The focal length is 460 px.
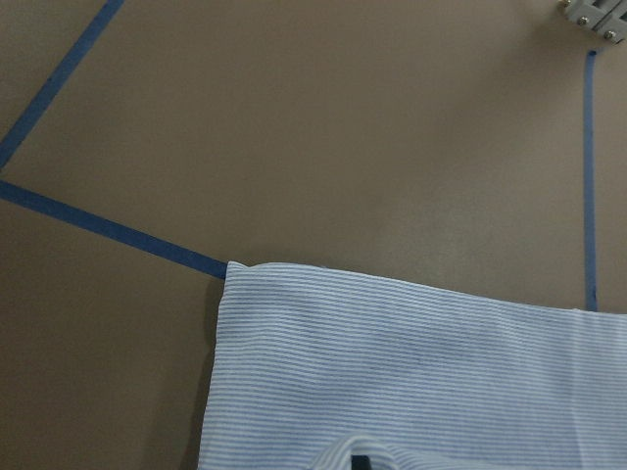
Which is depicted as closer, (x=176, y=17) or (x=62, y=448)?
(x=62, y=448)

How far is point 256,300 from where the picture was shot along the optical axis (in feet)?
0.842

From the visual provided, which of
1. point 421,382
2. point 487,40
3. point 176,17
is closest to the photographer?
point 421,382

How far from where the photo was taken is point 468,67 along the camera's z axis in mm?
397

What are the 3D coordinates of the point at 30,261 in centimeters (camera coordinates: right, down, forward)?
(-15.2, 1.3, 24.4)

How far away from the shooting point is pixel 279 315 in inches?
10.01

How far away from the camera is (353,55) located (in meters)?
0.366

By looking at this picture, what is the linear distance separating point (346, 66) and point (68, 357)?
278mm

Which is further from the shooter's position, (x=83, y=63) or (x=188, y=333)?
(x=83, y=63)

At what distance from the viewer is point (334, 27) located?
0.372 meters

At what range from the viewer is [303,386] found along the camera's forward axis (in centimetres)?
24.2

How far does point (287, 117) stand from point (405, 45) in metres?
0.138

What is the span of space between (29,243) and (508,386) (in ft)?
0.960

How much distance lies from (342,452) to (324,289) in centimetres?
8.8

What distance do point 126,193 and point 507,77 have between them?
335 millimetres

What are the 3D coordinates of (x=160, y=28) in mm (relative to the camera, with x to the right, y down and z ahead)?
(-110, -150, 326)

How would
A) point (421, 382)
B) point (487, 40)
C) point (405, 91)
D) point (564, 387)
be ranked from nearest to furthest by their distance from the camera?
1. point (421, 382)
2. point (564, 387)
3. point (405, 91)
4. point (487, 40)

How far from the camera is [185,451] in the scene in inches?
9.04

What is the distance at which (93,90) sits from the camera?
0.964 feet

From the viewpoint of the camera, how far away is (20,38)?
294 millimetres

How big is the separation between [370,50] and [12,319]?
1.029ft

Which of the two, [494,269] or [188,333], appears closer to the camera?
[188,333]

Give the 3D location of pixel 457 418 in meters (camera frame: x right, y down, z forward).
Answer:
(0.083, 0.105, 0.264)
